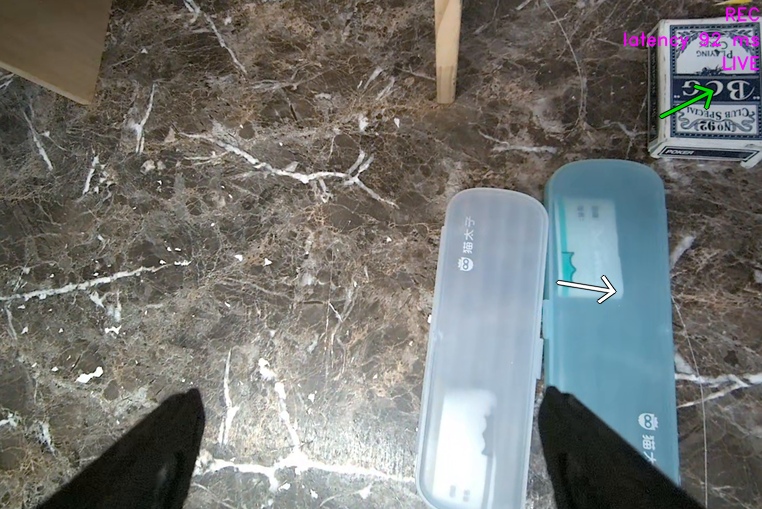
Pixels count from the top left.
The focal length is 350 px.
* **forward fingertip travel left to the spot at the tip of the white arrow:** 13.3 centimeters
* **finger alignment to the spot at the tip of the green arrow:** right by 24.0 centimeters / up by 4.6 centimeters
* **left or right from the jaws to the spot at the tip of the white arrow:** right
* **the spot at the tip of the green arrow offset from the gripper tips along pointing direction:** 19.4 centimeters
